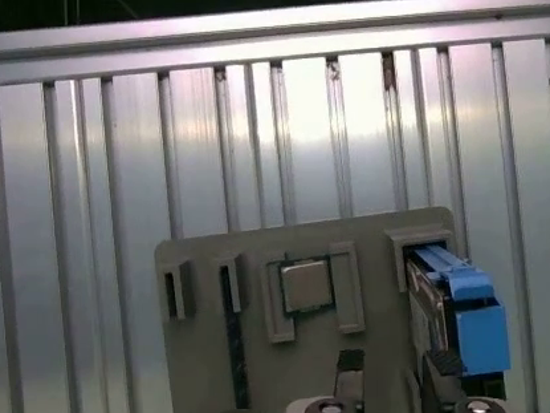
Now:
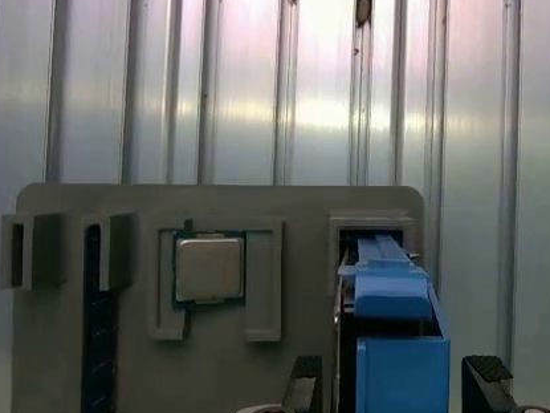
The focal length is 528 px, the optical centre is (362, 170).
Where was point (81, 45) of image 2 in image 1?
[183, 132]
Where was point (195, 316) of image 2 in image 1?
[300, 321]
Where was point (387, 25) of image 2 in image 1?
[408, 87]
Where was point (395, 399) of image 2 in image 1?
[479, 339]
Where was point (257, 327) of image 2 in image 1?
[347, 323]
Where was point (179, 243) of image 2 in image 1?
[283, 271]
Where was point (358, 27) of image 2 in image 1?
[386, 90]
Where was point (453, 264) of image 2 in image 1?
[480, 257]
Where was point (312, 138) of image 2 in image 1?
[364, 174]
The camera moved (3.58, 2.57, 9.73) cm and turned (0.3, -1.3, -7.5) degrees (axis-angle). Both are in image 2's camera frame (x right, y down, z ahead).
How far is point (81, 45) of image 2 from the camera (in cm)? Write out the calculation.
Match in image 1: (183, 132)
Lens distortion: small
Without the rotation = (183, 132) rotated by (-0.3, 1.3, 7.5) degrees = (203, 113)
Disparity in x = 203 - 81 = 122 px
Pixels from centre = 203 - 362 = -159 px
Depth = (focal length × move right - pixels from centre × move ahead) / disparity = (528 × 3.58 - (-159) × 9.73) / 122 = (1890.24 - (-1547.07)) / 122 = 3437.31 / 122 = 28.2 cm
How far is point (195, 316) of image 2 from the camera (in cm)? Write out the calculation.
Match in image 1: (300, 321)
Lens distortion: small
Without the rotation = (300, 321) rotated by (-0.3, 1.3, 7.5) degrees = (293, 315)
Disparity in x = 293 - 195 = 98 px
Pixels from centre = 293 - 362 = -69 px
Depth = (focal length × move right - pixels from centre × move ahead) / disparity = (528 × 3.58 - (-69) × 9.73) / 98 = (1890.24 - (-671.37)) / 98 = 2561.61 / 98 = 26.1 cm
